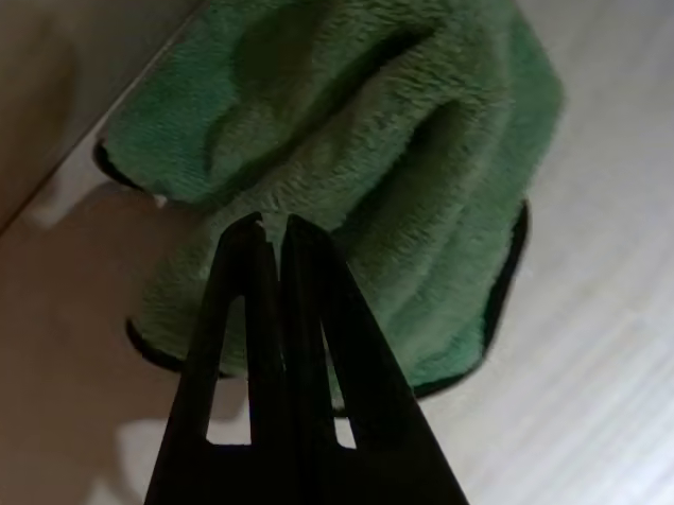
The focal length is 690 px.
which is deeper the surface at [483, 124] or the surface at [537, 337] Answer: The surface at [537, 337] sits farther back.
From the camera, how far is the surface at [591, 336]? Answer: About 25.8 centimeters from the camera.
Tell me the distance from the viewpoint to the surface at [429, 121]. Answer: Maybe 14.7 centimeters.
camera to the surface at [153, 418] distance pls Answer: Looks like 22.7 centimeters.
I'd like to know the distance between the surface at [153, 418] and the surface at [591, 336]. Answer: Looks like 15.5 centimeters.
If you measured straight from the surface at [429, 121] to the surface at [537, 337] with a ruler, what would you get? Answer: 13.1 centimeters
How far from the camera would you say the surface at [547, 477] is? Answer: Estimated at 25.5 centimeters.
